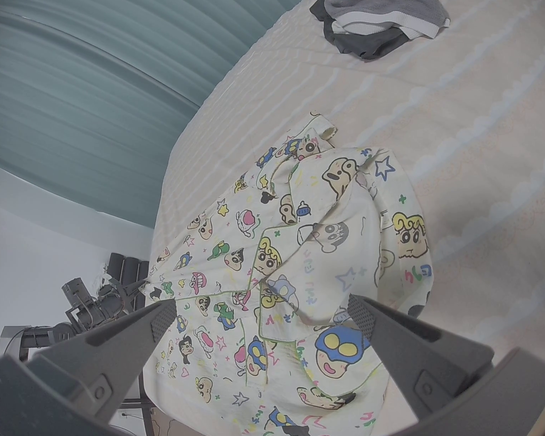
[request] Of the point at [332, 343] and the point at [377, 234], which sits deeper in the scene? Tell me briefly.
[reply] The point at [377, 234] is the more distant one.
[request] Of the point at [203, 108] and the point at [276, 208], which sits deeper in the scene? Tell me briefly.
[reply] The point at [203, 108] is the more distant one.
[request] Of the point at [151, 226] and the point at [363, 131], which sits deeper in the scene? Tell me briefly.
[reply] The point at [151, 226] is the more distant one.
